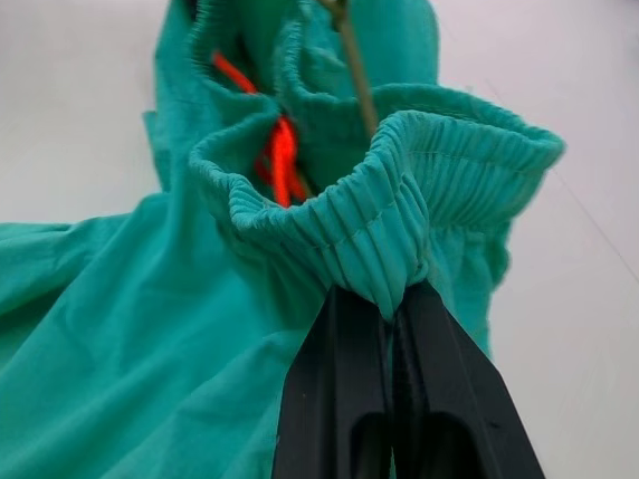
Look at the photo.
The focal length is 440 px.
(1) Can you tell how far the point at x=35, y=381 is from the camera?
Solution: The point at x=35, y=381 is at a depth of 17.3 cm.
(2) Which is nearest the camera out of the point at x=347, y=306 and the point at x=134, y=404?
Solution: Out of the point at x=347, y=306 and the point at x=134, y=404, closest to the camera is the point at x=347, y=306.
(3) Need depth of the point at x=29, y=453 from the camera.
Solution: From the viewpoint of this photo, the point at x=29, y=453 is 16.1 cm away.
